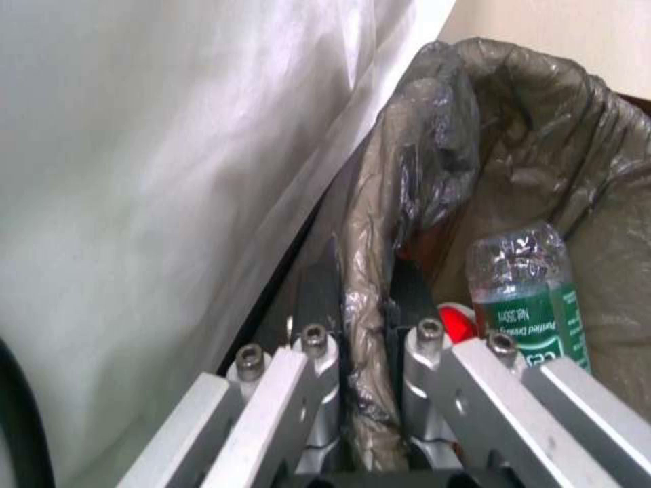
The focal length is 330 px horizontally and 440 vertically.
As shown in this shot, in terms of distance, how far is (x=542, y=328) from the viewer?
0.177 meters

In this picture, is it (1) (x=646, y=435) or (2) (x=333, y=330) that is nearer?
(1) (x=646, y=435)

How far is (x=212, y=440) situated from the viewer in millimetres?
78

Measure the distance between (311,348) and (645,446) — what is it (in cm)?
7.3

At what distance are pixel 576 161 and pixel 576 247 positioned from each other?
4.3 cm

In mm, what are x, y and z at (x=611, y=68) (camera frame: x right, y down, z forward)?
(366, -168, 414)

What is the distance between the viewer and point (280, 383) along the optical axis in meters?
0.081

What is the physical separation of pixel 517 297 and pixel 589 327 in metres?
0.065

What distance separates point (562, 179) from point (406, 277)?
0.418 feet

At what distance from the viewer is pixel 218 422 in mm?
80

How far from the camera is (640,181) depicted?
17.1 centimetres

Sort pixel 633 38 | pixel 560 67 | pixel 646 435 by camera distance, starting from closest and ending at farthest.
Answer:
pixel 646 435, pixel 560 67, pixel 633 38

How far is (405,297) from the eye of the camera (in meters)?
0.114

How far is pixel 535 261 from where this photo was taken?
18.2 centimetres

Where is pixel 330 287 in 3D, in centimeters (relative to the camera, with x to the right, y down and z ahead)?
(0.3, 1.1, 11.7)

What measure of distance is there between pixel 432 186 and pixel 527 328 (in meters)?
0.094

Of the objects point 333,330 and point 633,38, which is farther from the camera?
point 633,38

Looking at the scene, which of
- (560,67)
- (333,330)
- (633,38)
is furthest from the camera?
(633,38)

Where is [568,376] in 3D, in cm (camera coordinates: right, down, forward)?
(5.9, 2.4, 7.8)

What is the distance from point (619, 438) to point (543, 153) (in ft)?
0.477

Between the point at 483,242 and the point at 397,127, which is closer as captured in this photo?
the point at 397,127

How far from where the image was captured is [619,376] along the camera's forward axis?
7.73 inches

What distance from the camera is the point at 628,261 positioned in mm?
187
